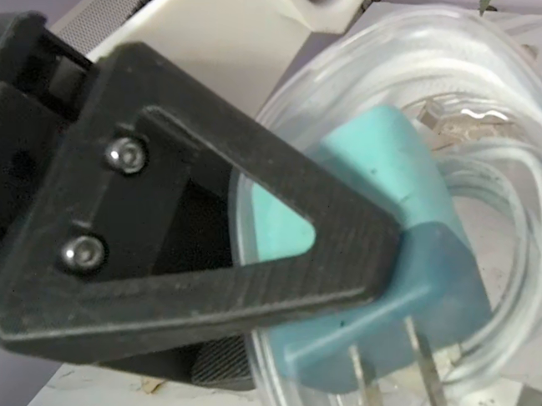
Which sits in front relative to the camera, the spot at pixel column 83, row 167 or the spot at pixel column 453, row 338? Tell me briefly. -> Closer: the spot at pixel column 453, row 338
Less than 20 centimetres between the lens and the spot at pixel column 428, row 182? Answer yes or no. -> Yes
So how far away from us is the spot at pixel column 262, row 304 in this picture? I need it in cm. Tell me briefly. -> Around 10.6 centimetres.
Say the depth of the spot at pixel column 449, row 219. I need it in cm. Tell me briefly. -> Approximately 10.4 centimetres.
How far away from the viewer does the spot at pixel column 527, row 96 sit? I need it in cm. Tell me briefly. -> Depth: 10.6 centimetres.
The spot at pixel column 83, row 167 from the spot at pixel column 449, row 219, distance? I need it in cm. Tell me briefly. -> approx 7.7 centimetres
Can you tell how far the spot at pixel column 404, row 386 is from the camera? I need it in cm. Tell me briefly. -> It's about 10.7 centimetres away.
